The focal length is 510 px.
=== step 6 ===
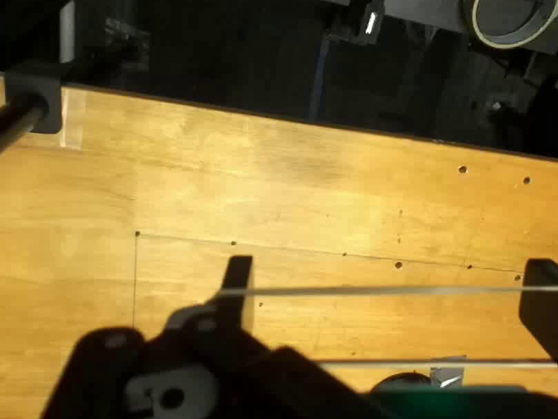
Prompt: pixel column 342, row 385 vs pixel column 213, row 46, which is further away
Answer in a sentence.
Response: Comparing pixel column 342, row 385 with pixel column 213, row 46, the object at greater depth is pixel column 213, row 46.

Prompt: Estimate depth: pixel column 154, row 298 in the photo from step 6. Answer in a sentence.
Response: Pixel column 154, row 298 in the photo from step 6 has a depth from the camera of 57.9 cm.

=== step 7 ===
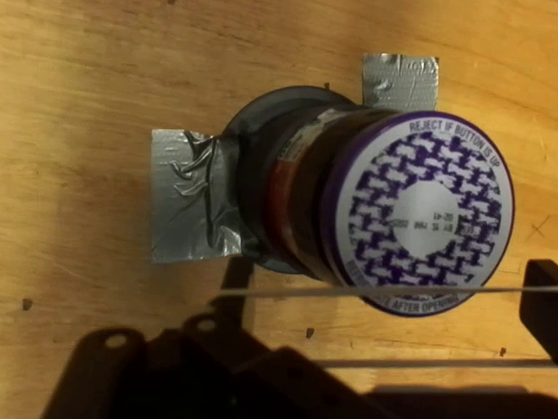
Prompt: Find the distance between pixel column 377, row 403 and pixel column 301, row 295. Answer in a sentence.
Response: Between pixel column 377, row 403 and pixel column 301, row 295, the distance is 20.5 cm.

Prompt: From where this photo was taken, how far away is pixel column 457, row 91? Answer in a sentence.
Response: From where the picture was taken, pixel column 457, row 91 is about 29.9 cm away.

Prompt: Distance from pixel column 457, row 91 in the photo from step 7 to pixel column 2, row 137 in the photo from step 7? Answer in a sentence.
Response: Going straight from pixel column 2, row 137 in the photo from step 7 to pixel column 457, row 91 in the photo from step 7 covers 24.7 cm.

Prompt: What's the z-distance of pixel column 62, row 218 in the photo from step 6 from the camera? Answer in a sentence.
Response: Along the camera's viewing axis, pixel column 62, row 218 in the photo from step 6 is 52.9 cm out.

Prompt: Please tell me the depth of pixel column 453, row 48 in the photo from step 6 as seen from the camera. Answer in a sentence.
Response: In camera coordinates, pixel column 453, row 48 in the photo from step 6 has a depth of 123.2 cm.

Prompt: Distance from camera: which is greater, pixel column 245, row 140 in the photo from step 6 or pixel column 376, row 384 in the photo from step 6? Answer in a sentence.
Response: Of pixel column 245, row 140 in the photo from step 6 and pixel column 376, row 384 in the photo from step 6, the more distant from the viewpoint is pixel column 376, row 384 in the photo from step 6.

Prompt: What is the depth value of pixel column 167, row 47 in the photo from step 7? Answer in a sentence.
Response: Pixel column 167, row 47 in the photo from step 7 is at a depth of 25.7 cm.

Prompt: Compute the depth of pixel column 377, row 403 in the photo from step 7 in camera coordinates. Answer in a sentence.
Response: The camera sees pixel column 377, row 403 in the photo from step 7 at a depth of 8.9 cm.

